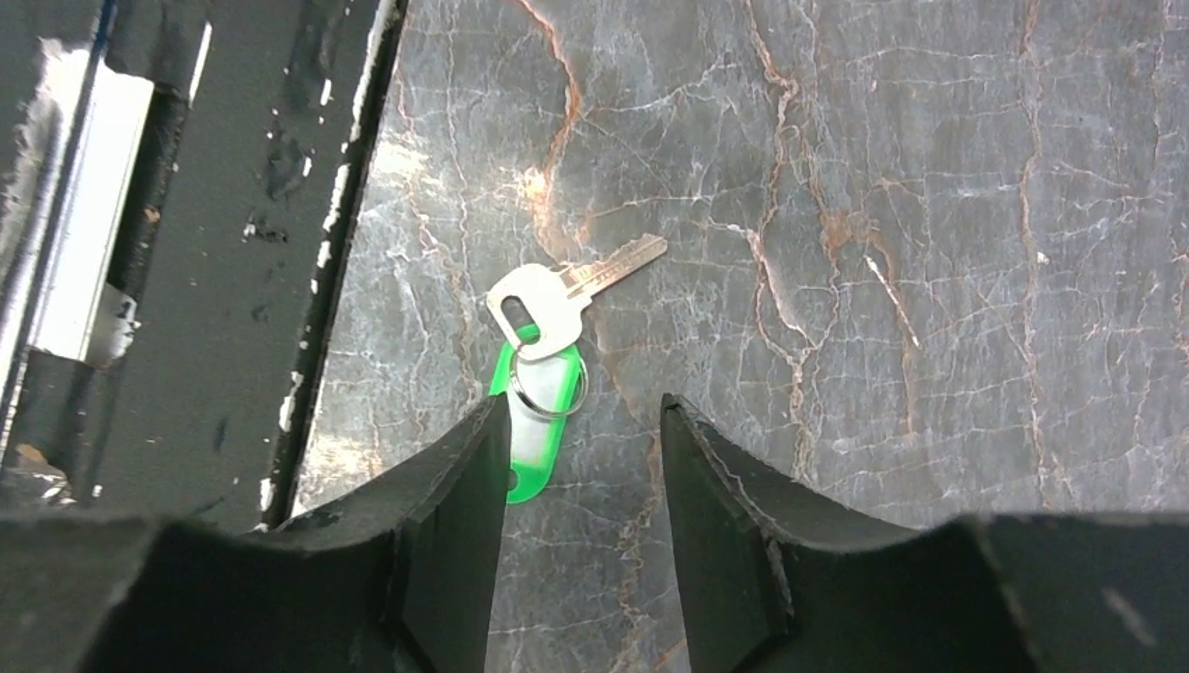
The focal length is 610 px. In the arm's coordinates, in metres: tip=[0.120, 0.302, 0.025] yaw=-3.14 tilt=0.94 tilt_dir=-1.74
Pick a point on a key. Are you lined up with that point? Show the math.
Key: at (557, 304)
Going straight down, the gripper lands at: (572, 401)
Error right in the picture ≈ -0.004 m
Error up in the picture ≈ 0.027 m
Picture right, in the arm's axes = (cos(yaw), sin(yaw)) = (cos(-3.14), sin(-3.14)) = (-1.000, -0.002)
Picture up, in the arm's axes = (-sin(yaw), cos(yaw)) = (0.002, -1.000)
Move = error right × picture right + error up × picture up = -0.004 × (-1.000, -0.002) + 0.027 × (0.002, -1.000) = (0.004, -0.027) m
New position = tip + move = (0.120, 0.302) + (0.004, -0.027) = (0.124, 0.275) m
Length of the move = √(0.004² + (-0.027)²) = 0.027 m
Lined up (within 0.02 m)? 0.027 ≥ 0.02, so no
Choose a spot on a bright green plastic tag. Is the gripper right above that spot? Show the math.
Bright green plastic tag: at (536, 438)
Going straight down, the gripper lands at: (572, 401)
Error right in the picture ≈ -0.009 m
Error up in the picture ≈ -0.009 m
Picture right, in the arm's axes = (cos(yaw), sin(yaw)) = (cos(-3.14), sin(-3.14)) = (-1.000, -0.002)
Picture up, in the arm's axes = (-sin(yaw), cos(yaw)) = (0.002, -1.000)
Move = error right × picture right + error up × picture up = -0.009 × (-1.000, -0.002) + (-0.009) × (0.002, -1.000) = (0.009, 0.009) m
New position = tip + move = (0.120, 0.302) + (0.009, 0.009) = (0.129, 0.311) m
Length of the move = √(0.009² + 0.009²) = 0.013 m
Lined up (within 0.02 m)? 0.013 < 0.02, so yes
